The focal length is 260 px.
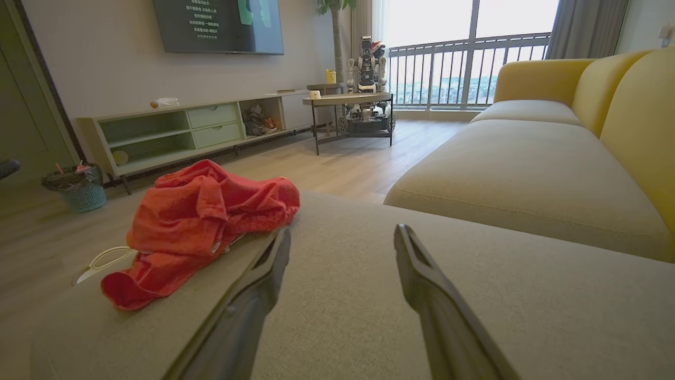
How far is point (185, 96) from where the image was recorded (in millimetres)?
2180

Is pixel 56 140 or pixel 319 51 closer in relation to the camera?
pixel 56 140

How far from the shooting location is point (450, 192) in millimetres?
602

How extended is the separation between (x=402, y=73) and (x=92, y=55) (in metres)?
3.56

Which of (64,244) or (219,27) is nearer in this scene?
(64,244)

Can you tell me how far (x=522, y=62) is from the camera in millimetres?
2226

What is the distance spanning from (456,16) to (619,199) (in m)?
3.78

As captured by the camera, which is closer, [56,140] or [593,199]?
[593,199]

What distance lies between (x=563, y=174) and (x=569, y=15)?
3.19 meters

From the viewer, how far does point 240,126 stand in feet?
7.48

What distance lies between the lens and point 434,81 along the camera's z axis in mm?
3631

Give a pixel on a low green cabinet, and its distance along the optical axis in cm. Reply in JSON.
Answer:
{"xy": [158, 132], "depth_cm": 196.7}

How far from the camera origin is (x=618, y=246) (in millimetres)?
440

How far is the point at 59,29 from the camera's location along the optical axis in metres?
1.47

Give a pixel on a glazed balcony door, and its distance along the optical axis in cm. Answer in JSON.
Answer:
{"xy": [454, 63], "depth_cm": 342.5}

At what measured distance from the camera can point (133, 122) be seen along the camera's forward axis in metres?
1.83

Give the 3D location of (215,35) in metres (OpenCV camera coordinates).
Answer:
(-1.049, -1.516, 2.178)

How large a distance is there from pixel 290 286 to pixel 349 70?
3.08 metres

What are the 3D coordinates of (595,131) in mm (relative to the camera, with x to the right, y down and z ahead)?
(1250, -394, 1213)
